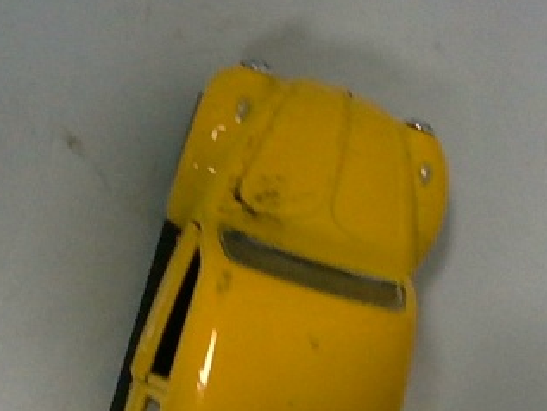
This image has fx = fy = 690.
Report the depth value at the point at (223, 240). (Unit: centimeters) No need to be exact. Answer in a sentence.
From the viewpoint of this photo, the point at (223, 240) is 10 centimeters away.
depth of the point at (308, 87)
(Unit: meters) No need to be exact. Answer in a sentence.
Relative to the camera, the point at (308, 87) sits at a depth of 0.12 meters.
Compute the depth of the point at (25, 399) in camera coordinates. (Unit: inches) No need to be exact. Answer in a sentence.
Along the camera's viewing axis, the point at (25, 399) is 5 inches out.
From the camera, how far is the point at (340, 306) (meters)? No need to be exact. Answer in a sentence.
The camera is separated from the point at (340, 306) by 0.10 meters.
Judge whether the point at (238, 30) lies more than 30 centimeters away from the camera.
Nope.
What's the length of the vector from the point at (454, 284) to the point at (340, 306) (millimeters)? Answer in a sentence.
The point at (340, 306) lies at a distance from the point at (454, 284) of about 56 millimeters.
